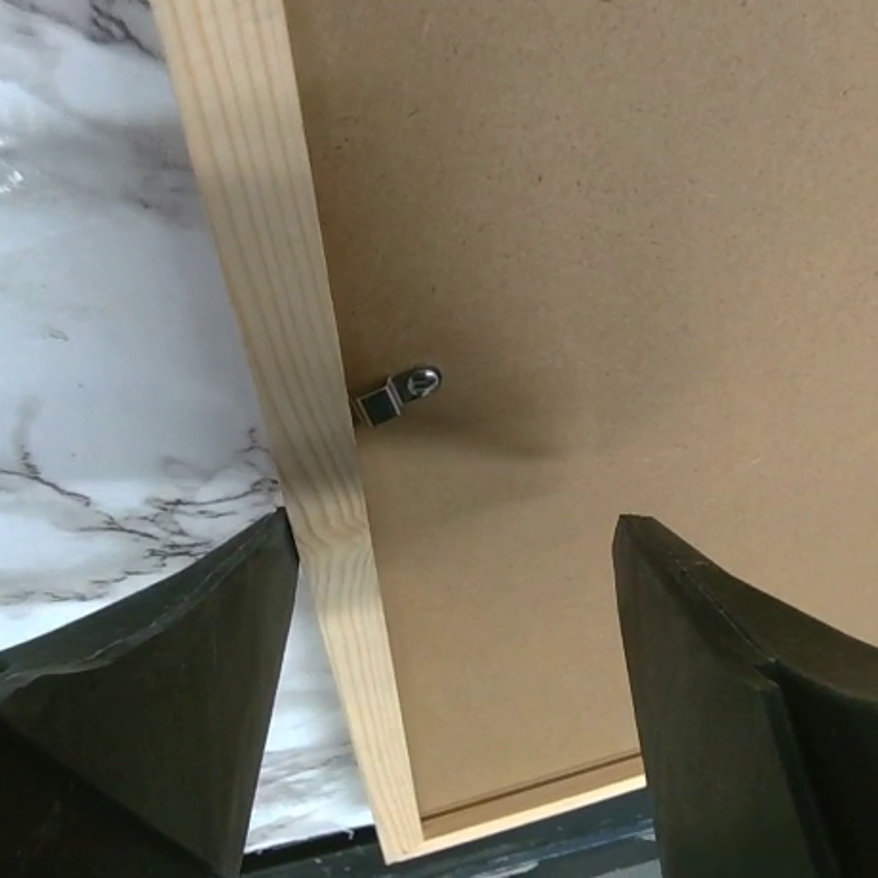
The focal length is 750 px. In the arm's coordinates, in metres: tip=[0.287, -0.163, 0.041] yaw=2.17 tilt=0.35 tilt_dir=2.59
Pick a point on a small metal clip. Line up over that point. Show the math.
Small metal clip: pixel (376, 406)
Spot straight below the gripper: (442, 473)
Offset right in the picture ≈ -0.011 m
Offset up in the picture ≈ 0.021 m
Picture right, in the arm's axes = (cos(yaw), sin(yaw)) = (cos(2.17), sin(2.17)) = (-0.564, 0.826)
Picture up, in the arm's axes = (-sin(yaw), cos(yaw)) = (-0.826, -0.564)
Move = offset right × picture right + offset up × picture up = -0.011 × (-0.564, 0.826) + 0.021 × (-0.826, -0.564) = (-0.011, -0.021) m
New position = tip + move = (0.287, -0.163) + (-0.011, -0.021) = (0.276, -0.184) m
Distance to move = √((-0.011)² + (-0.021)²) = 0.024 m
Lined up before the move (within 0.02 m)? 0.024 ≥ 0.02, so no
